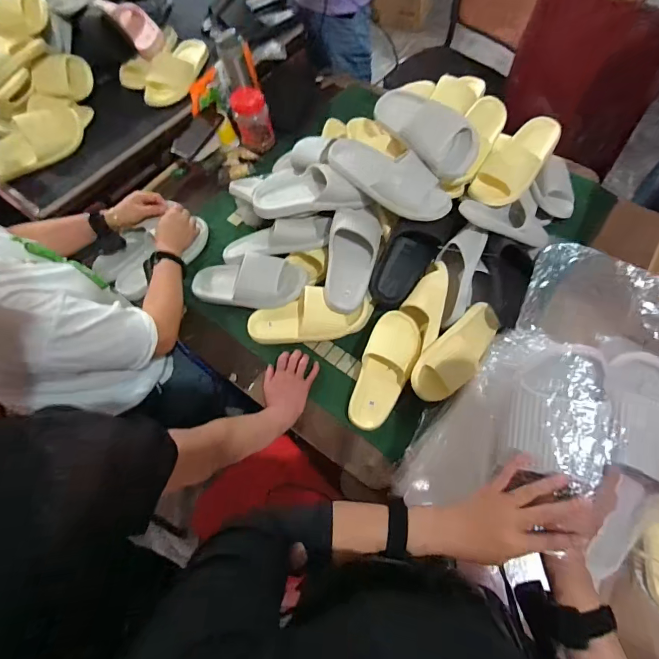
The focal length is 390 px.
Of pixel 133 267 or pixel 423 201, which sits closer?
pixel 423 201

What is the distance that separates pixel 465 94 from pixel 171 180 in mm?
764

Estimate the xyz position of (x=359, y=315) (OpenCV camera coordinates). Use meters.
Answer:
(0.067, -0.027, 0.813)

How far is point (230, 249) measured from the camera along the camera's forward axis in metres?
0.94

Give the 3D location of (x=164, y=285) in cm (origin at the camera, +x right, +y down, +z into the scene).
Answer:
(-32.5, -8.5, 82.6)

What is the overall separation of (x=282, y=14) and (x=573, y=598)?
146.6cm

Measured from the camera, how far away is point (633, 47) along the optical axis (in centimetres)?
94.2

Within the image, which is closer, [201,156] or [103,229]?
[103,229]

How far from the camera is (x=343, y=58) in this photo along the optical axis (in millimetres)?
1231

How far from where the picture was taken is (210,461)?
0.54 metres

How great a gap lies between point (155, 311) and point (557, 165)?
2.922 feet

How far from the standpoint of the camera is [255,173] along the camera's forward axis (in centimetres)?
107.3

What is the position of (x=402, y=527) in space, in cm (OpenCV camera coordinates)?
(8.1, 21.7, 41.4)

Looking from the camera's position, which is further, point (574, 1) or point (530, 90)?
point (530, 90)

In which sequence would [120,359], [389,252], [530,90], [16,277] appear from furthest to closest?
[530,90], [389,252], [120,359], [16,277]

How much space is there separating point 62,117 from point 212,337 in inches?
25.61

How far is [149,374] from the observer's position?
904 mm

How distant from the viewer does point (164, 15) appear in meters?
1.17

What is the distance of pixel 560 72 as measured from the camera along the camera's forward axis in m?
1.09

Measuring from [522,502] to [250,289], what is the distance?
0.64 metres

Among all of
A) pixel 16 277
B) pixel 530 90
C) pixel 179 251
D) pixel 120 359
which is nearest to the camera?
pixel 16 277

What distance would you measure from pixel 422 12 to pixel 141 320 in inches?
85.11

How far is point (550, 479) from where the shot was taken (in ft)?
1.33
